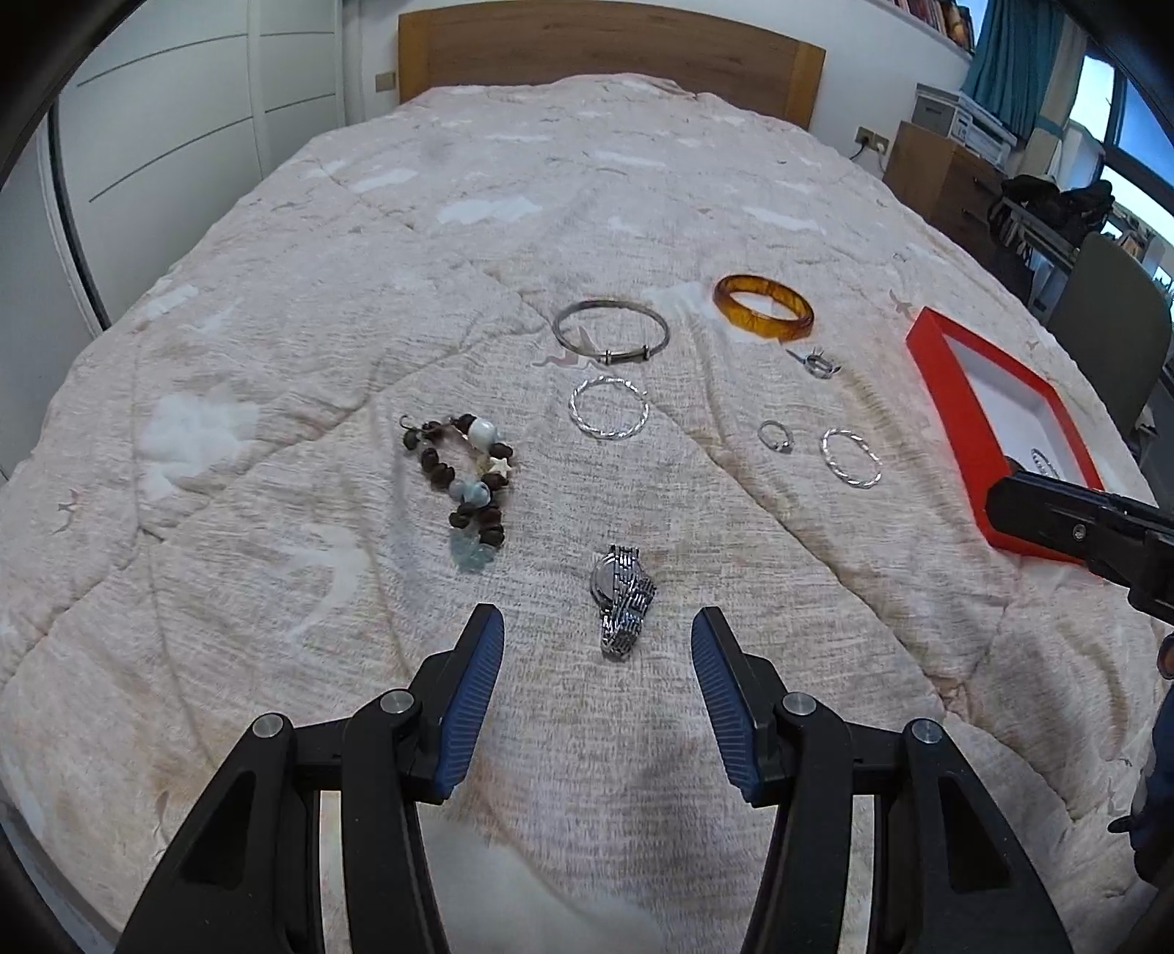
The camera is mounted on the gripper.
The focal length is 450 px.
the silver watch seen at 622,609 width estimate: 23 mm
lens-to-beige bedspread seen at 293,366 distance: 208 mm
